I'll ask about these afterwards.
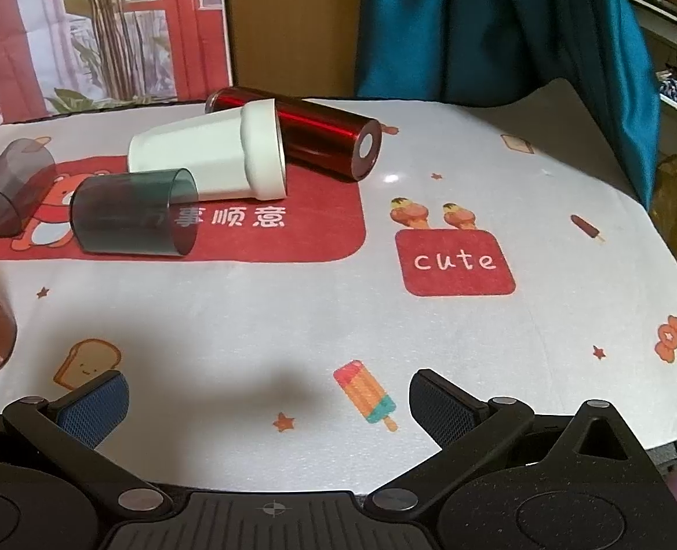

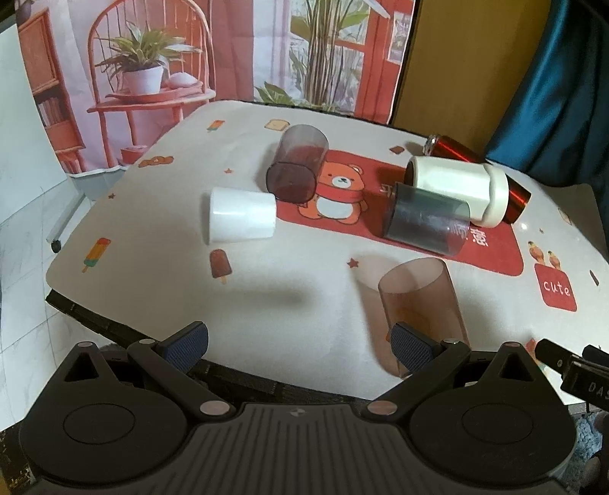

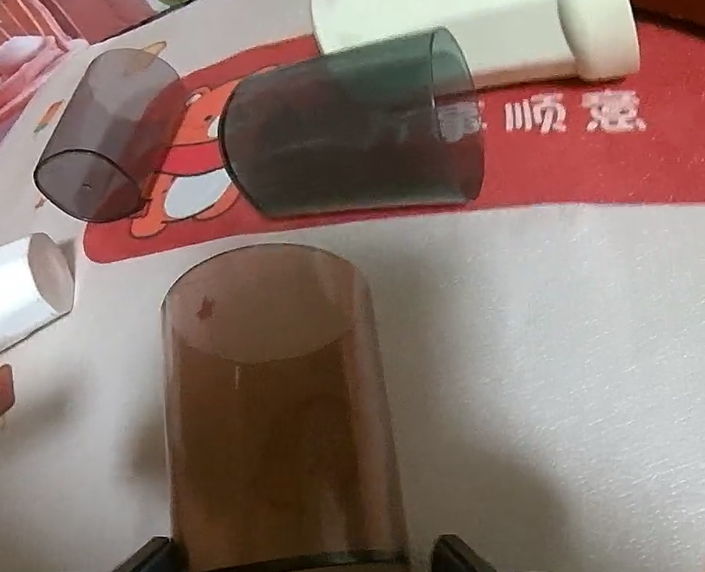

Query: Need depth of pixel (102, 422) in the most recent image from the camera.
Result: 23.4 centimetres
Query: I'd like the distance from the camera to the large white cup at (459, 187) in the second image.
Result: 30.1 centimetres
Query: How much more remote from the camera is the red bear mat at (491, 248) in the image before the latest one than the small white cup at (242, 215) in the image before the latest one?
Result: 6.5 centimetres
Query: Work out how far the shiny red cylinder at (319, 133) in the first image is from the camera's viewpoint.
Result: 38.4 centimetres
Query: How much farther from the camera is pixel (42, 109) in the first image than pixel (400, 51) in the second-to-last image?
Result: 11.7 centimetres
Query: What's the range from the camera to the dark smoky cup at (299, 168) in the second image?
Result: 30.3 centimetres
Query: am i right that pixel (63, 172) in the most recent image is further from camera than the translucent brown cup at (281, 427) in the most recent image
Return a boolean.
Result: True
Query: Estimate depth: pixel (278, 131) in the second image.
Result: 45.5 centimetres
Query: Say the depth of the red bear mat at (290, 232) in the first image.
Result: 35.6 centimetres
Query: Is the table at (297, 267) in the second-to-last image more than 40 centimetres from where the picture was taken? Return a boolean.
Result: False
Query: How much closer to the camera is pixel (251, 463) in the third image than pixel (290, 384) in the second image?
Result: 10.1 centimetres
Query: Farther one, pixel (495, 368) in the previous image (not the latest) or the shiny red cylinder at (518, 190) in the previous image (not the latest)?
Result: The shiny red cylinder at (518, 190) in the previous image (not the latest)
